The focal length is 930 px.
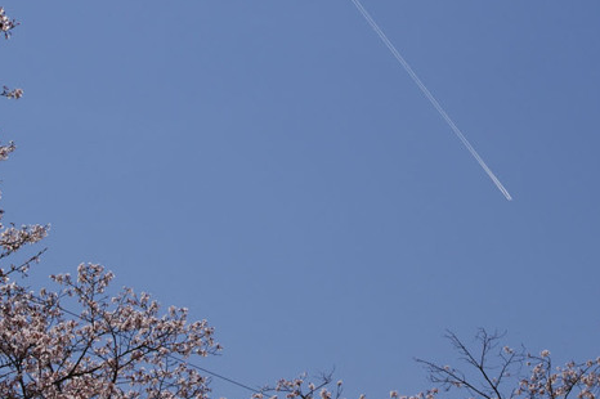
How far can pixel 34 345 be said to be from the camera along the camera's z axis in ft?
47.7

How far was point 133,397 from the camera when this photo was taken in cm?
1579

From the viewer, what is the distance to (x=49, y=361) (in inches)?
589

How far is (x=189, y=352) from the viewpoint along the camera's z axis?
54.7ft
